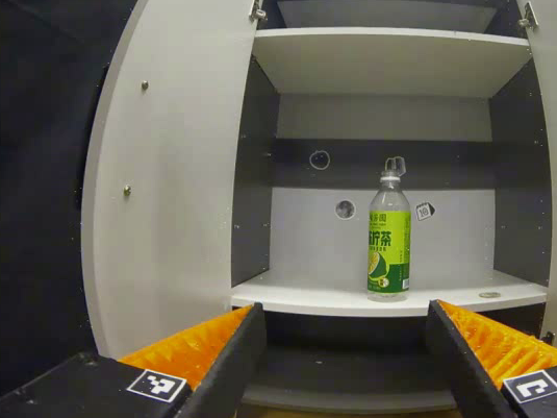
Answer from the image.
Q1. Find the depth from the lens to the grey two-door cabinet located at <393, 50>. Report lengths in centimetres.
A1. 45.1 cm.

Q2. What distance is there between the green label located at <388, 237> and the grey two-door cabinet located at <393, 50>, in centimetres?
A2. 32.7 cm.

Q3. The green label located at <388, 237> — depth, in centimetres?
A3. 43.1 cm.

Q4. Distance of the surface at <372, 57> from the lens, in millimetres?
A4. 485 mm.

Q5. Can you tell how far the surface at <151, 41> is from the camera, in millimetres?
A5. 229 mm.

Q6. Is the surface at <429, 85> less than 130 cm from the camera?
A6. Yes.

